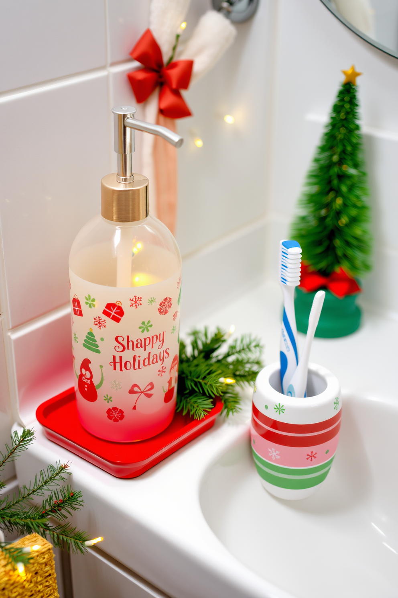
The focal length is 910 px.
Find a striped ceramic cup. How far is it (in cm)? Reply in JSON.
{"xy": [295, 432], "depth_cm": 55.8}
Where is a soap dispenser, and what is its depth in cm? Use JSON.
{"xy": [126, 302], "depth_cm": 52.9}
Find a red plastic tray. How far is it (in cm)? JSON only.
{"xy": [116, 453], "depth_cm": 56.5}
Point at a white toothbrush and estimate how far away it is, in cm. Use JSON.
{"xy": [289, 314], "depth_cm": 57.7}
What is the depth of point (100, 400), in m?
0.558
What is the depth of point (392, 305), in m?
0.734
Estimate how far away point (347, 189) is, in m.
0.673
